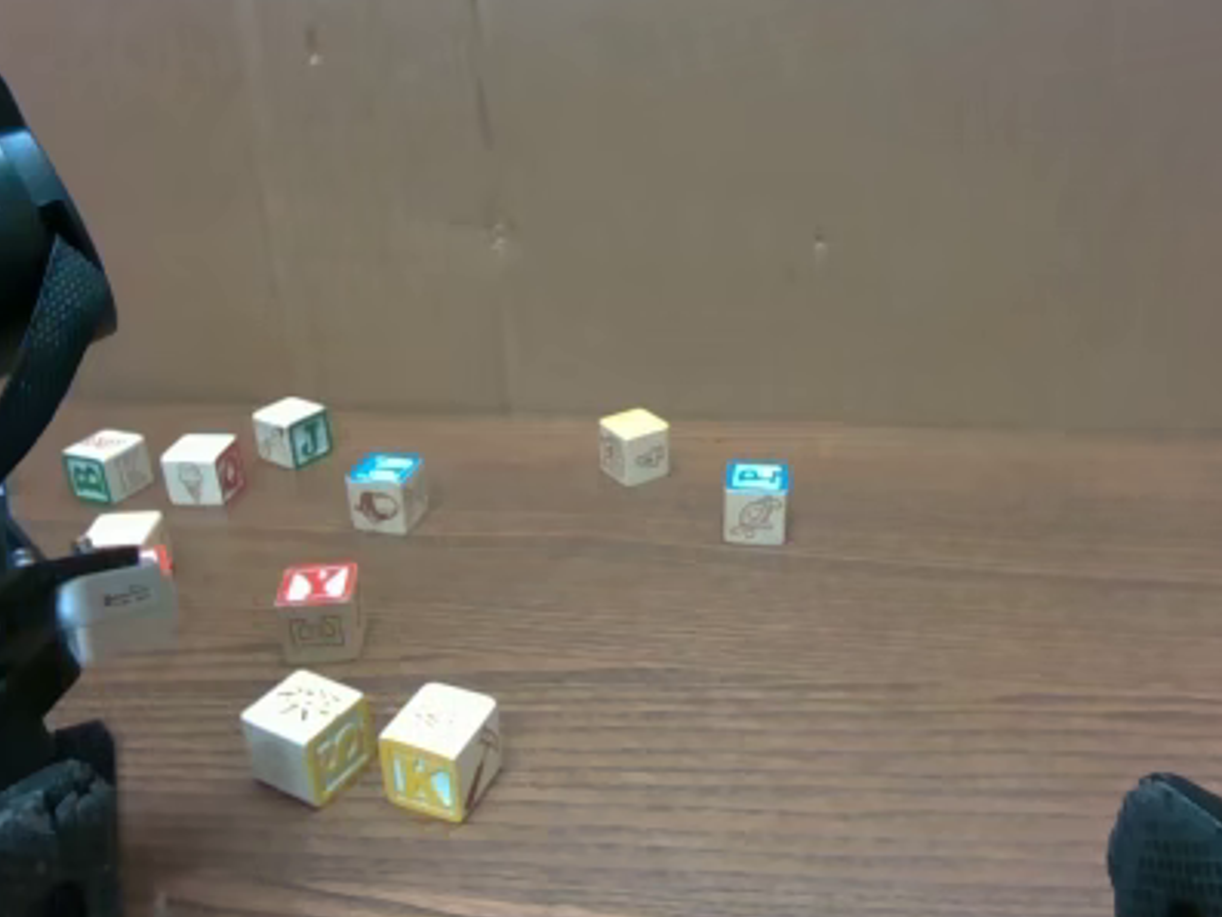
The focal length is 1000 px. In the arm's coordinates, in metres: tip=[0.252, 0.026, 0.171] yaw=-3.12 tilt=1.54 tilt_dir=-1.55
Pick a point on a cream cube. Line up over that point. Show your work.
Cream cube: at (309, 721)
Where the gripper would land: below the image
Offset right in the image ≈ -0.114 m
Offset up in the image ≈ 0.191 m
Image right, in the arm's axes = (cos(yaw), sin(yaw)) = (cos(-3.12), sin(-3.12)) = (-1.000, -0.022)
Image up, in the arm's axes = (-sin(yaw), cos(yaw)) = (0.022, -1.000)
Move = offset right * image right + offset up * image up = -0.114 * (-1.000, -0.022) + 0.191 * (0.022, -1.000) = (0.118, -0.188) m
Goal = tip + move = (0.252, 0.026) + (0.118, -0.188) = (0.370, -0.162) m
Length of the move = sqrt(0.118^2 + (-0.188)^2) = 0.222 m
Lined up before the move (within 0.02 m)? 0.222 >= 0.02, so no
